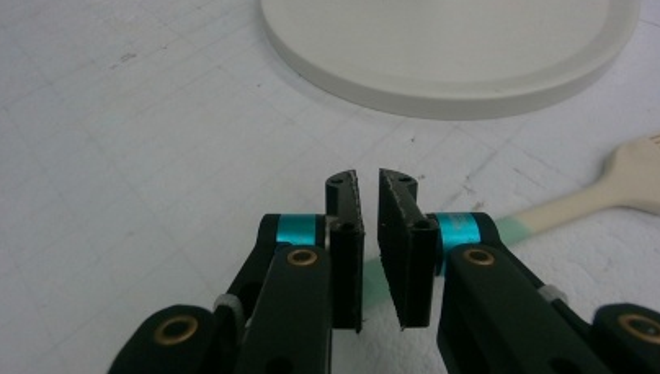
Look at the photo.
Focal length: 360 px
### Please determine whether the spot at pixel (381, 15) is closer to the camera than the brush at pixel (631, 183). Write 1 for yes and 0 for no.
0

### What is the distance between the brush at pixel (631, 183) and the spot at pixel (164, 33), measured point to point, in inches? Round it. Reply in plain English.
Between the brush at pixel (631, 183) and the spot at pixel (164, 33), the distance is 10 inches.

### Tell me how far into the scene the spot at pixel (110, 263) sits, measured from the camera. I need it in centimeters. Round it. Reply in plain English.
The camera sees the spot at pixel (110, 263) at a depth of 13 centimeters.

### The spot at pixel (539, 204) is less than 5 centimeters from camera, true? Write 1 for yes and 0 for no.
0

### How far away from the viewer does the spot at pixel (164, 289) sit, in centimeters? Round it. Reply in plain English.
In camera coordinates, the spot at pixel (164, 289) has a depth of 12 centimeters.

